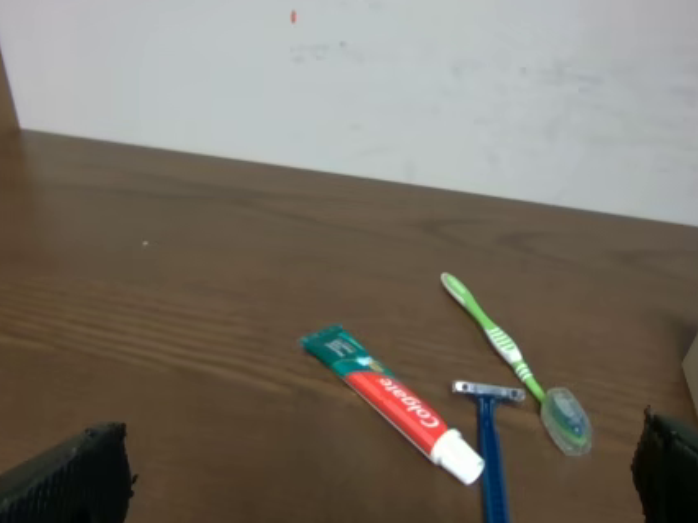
Input: With the camera held level facing north, which way from centre lies the toothbrush at (562, 415), east or west?
Output: east
Input: Would you disagree or agree with calling it a mistake to say the toothbrush at (562, 415) is left of the gripper from the camera's view?
Output: agree
